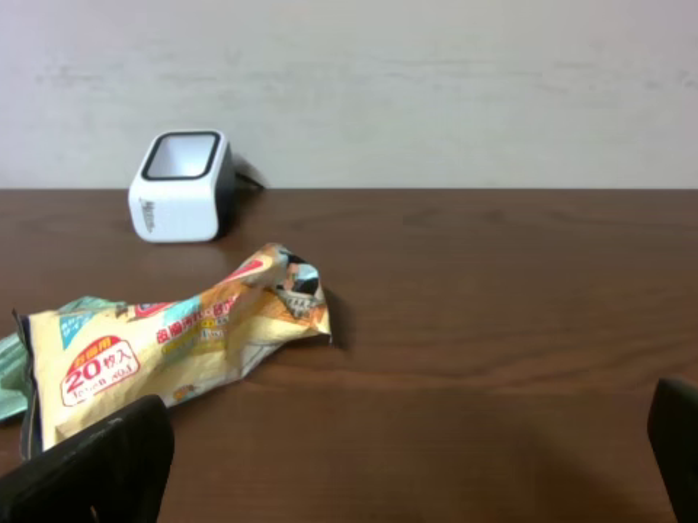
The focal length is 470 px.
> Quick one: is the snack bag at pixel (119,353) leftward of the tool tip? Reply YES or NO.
YES.
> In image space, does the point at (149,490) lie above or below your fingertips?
Below.
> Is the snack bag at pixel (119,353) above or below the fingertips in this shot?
Above.
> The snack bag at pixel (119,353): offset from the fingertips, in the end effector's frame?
15.2cm to the left; 8.1cm down; 13.7cm forward.
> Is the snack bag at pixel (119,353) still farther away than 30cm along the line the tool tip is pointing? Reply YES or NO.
NO.
